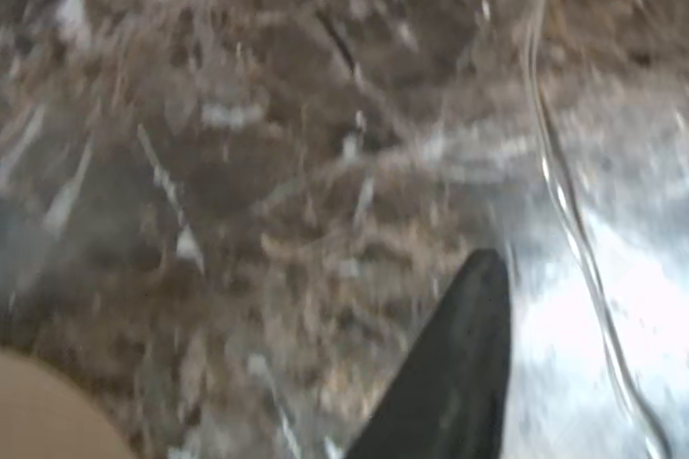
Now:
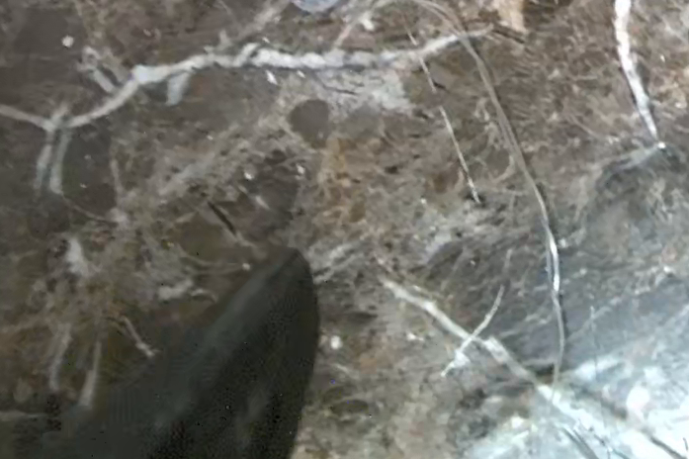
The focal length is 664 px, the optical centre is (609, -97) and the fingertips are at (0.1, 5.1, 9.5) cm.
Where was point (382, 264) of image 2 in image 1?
[587, 187]
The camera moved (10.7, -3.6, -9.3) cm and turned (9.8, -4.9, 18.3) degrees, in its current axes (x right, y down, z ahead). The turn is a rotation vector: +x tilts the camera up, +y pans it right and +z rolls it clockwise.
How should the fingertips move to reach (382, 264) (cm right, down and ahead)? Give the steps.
Same point in image 1: (587, 187)
Lens distortion: small
Corrected for the turn = (587, 187) rotated by (-9.8, 4.9, -18.3) degrees = (763, 316)
Disparity in x = 763 - 382 = 381 px
Pixels from centre = 763 - 609 = 154 px
Depth = (focal length * move right - pixels from centre * move ahead) / disparity = (664 * 10.7 - 154 * (-9.3)) / 381 = (7104.8 - (-1432.2)) / 381 = 8537 / 381 = 22.4 cm
Right of the camera ≈ -7.7 cm
Down from the camera ≈ 11.4 cm
From the fingertips = (right, down, depth) - fingertips = (-7.7, 11.4, 22.4) - (0.1, 5.1, 9.5) = (-7.8, 6.3, 12.9) cm
If I closed now, would that point be between the fingertips? no
